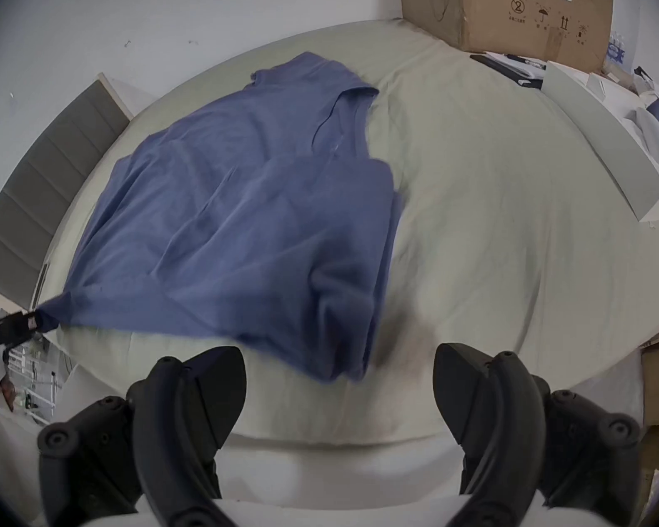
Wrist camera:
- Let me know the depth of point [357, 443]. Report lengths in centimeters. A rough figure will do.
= 12
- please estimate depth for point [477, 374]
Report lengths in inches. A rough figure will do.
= 3
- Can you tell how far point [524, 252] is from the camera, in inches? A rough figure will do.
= 6
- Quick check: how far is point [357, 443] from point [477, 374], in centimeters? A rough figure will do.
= 10
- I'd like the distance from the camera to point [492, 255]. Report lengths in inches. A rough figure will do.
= 6
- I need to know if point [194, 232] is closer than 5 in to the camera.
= No
